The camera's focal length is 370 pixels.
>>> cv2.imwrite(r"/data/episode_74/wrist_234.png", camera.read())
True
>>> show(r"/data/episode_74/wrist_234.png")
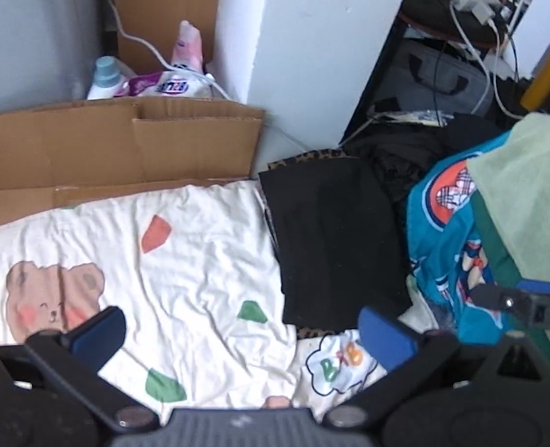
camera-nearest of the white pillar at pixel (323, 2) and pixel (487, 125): white pillar at pixel (323, 2)
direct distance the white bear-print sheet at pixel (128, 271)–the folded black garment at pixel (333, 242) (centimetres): 37.1
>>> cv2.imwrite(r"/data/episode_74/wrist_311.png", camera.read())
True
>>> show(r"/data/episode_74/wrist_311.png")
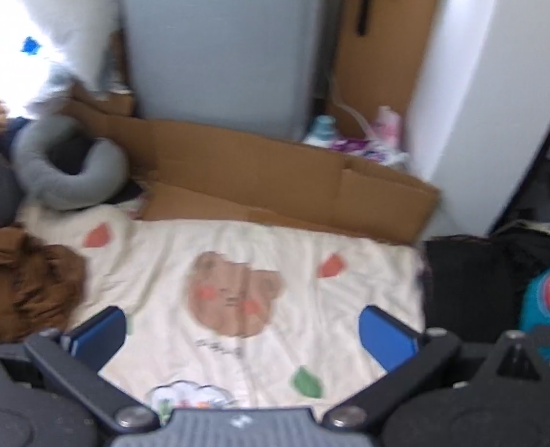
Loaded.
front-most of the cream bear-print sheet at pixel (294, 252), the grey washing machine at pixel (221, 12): grey washing machine
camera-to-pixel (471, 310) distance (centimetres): 67.2
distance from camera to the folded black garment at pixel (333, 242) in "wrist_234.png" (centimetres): 62.4
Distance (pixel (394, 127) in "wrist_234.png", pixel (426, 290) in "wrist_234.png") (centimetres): 38.0
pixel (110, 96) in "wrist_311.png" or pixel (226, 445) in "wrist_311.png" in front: pixel (226, 445) in "wrist_311.png"
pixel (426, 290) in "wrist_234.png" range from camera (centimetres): 72.1
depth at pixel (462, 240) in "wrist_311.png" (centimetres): 80.8
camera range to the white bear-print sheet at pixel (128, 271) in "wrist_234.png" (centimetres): 61.5
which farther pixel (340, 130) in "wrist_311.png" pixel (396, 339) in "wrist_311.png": pixel (340, 130) in "wrist_311.png"
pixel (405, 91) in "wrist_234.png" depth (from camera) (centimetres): 85.3
